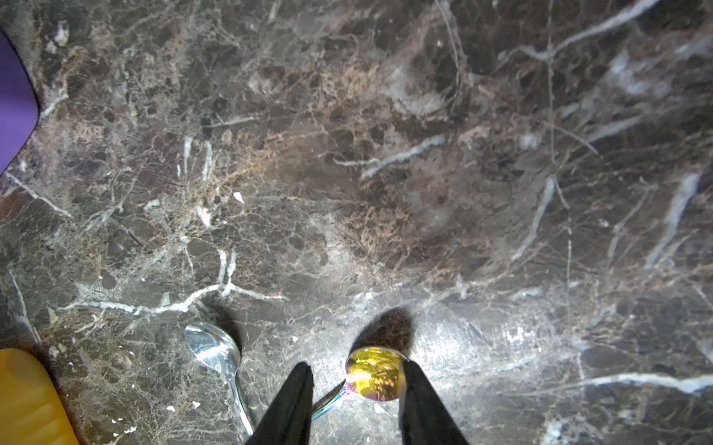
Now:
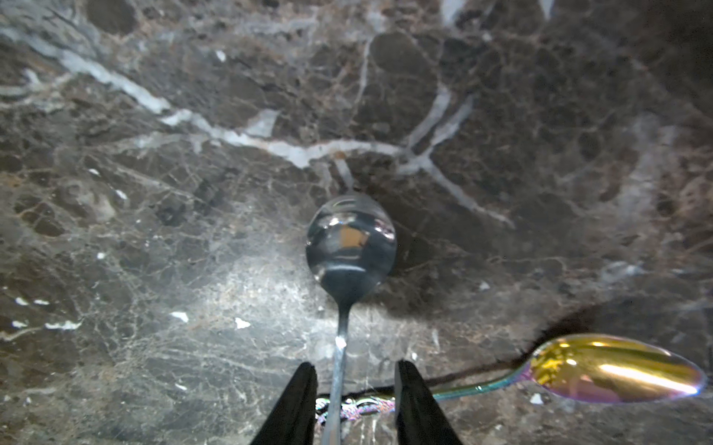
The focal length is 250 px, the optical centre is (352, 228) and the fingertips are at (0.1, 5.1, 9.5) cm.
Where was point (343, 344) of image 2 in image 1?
[245, 403]
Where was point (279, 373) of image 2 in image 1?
[225, 432]
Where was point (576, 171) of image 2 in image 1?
[299, 257]
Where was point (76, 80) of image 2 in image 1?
[106, 311]
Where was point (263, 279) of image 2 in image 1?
[195, 374]
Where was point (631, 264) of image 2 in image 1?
[367, 292]
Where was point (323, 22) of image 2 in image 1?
[168, 249]
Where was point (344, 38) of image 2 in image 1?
[177, 251]
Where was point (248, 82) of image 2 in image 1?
[155, 285]
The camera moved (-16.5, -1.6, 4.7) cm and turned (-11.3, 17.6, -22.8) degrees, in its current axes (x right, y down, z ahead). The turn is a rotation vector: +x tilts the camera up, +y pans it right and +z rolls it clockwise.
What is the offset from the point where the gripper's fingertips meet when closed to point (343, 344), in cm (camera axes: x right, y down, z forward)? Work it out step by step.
Same point in image 1: (245, 403)
Lens distortion: small
With the camera's turn undone = (245, 403) rotated by (11.3, -17.6, 22.8) degrees = (93, 295)
Parallax in x = 93 − 343 = -250 px
Pixels from centre = 93 − 352 = -259 px
Depth = (focal length × move right − pixels from centre × move ahead) / parallax = (250 × (-16.5) − (-259) × 4.7) / (-250) = (-4125 − (-1217.3)) / (-250) = -2907.7 / (-250) = 11.6 cm
Right of the camera ≈ -0.4 cm
Down from the camera ≈ 5.1 cm
From the fingertips = (right, down, depth) − fingertips = (-0.4, 5.1, 11.6) − (0.1, 5.1, 9.5) = (-0.5, 0.0, 2.1) cm
Would closing now pinch that exact spot? no
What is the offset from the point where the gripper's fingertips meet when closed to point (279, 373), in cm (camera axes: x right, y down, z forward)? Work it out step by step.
Same point in image 1: (225, 432)
Lens distortion: small
With the camera's turn undone = (225, 432) rotated by (11.3, -17.6, 22.8) degrees = (56, 318)
Parallax in x = 56 − 279 = -223 px
Pixels from centre = 56 − 352 = -296 px
Depth = (focal length × move right − pixels from centre × move ahead) / parallax = (250 × (-16.5) − (-296) × 4.7) / (-223) = (-4125 − (-1391.2)) / (-223) = -2733.8 / (-223) = 12.3 cm
Right of the camera ≈ -3.6 cm
Down from the camera ≈ 6.7 cm
From the fingertips = (right, down, depth) − fingertips = (-3.6, 6.7, 12.3) − (0.1, 5.1, 9.5) = (-3.7, 1.6, 2.8) cm
Would closing now pinch that exact spot? no
